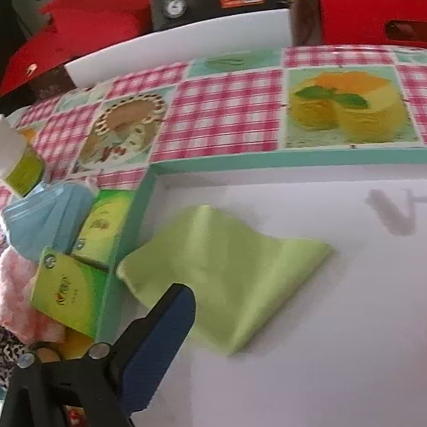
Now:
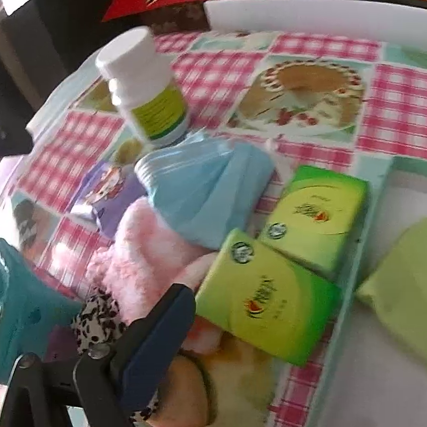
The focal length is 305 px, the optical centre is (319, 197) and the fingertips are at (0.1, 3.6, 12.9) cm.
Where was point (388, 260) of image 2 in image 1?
[140, 249]
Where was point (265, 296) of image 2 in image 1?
[65, 288]
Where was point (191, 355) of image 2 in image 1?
[51, 346]
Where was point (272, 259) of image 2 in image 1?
[67, 262]
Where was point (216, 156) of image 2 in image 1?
[53, 199]
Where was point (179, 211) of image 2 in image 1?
[23, 244]
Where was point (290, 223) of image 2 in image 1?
[87, 236]
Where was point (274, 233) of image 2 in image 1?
[79, 245]
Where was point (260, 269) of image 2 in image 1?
[60, 270]
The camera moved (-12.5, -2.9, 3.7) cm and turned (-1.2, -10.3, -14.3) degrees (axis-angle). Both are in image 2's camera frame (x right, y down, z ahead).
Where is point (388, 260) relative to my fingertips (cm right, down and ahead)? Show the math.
Match in image 1: (140, 249)
Lens distortion: too large to triangulate
Depth by eye ~ 15.6 cm
Right of the camera ~ 3.6 cm
Down from the camera ~ 3.4 cm
Offset = (right, down, depth) - fingertips = (3.6, 3.4, 15.6) - (0.1, 3.6, 12.9) = (3.5, -0.2, 2.7) cm
Would the fingertips close on that exact spot? no
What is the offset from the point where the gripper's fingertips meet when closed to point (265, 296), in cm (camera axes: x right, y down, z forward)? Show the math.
Match in image 1: (65, 288)
Lens distortion: too large to triangulate
Depth by eye ~ 13.5 cm
Right of the camera ~ -2.5 cm
Down from the camera ~ 4.6 cm
Offset = (right, down, depth) - fingertips = (-2.5, 4.6, 13.5) - (0.1, 3.6, 12.9) = (-2.6, 1.0, 0.6) cm
Would the fingertips close on that exact spot? maybe
